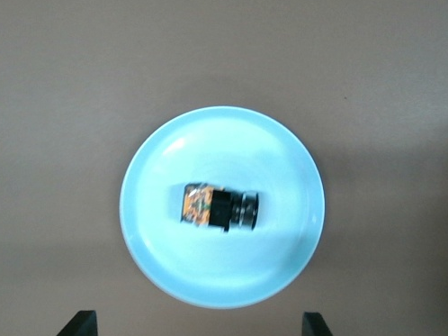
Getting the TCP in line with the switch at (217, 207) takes 0.006 m to the right and 0.043 m up.
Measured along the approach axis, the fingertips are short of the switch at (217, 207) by 0.144 m.
